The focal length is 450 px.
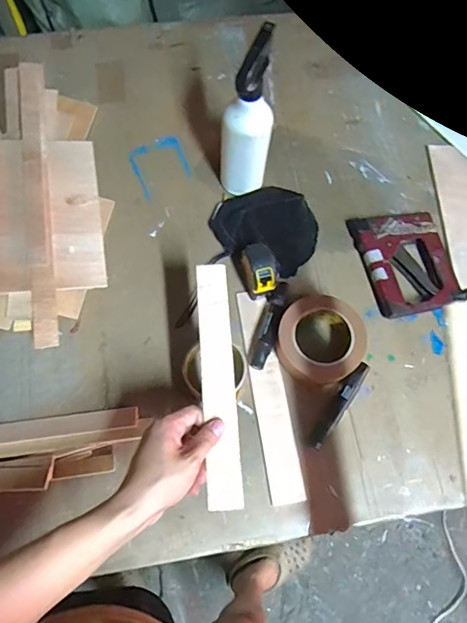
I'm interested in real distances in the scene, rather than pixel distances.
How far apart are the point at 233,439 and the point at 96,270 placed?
313 mm

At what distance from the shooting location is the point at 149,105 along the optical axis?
2.595ft

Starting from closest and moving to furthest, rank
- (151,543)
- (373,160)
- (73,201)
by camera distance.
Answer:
(151,543) < (73,201) < (373,160)

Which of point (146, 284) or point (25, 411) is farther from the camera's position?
point (146, 284)

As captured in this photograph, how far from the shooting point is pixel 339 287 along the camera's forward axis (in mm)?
665

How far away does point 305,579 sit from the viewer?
1.211 m

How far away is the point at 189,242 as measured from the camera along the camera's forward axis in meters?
0.689

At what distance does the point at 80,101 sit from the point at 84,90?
29mm

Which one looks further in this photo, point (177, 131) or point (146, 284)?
point (177, 131)

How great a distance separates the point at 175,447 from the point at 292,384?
219 mm

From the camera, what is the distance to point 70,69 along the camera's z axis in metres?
0.793

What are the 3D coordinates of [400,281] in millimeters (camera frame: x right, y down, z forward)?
(245, -44, 655)

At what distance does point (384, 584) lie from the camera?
121.0cm

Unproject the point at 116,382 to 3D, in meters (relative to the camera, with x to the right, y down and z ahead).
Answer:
(-0.159, 0.096, 0.608)

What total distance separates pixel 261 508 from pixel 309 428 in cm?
11.7

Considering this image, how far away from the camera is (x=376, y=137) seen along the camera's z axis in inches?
30.55

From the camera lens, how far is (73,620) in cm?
51.6

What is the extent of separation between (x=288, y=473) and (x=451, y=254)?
0.424 metres

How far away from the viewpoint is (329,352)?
0.634 m

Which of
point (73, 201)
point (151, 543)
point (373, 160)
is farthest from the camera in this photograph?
point (373, 160)

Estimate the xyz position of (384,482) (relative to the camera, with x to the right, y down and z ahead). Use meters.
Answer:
(0.195, 0.221, 0.575)

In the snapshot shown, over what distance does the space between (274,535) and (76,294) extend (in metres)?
0.412

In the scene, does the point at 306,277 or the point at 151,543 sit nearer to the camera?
the point at 151,543
